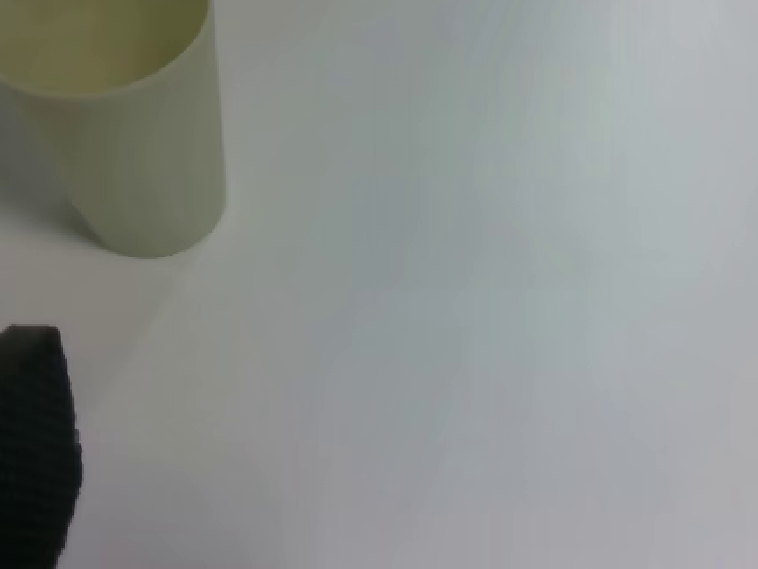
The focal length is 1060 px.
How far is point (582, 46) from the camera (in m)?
0.47
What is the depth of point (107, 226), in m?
0.37
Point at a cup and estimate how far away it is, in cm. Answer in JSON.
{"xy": [88, 25], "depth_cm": 35.3}
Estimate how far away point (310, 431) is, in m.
0.35
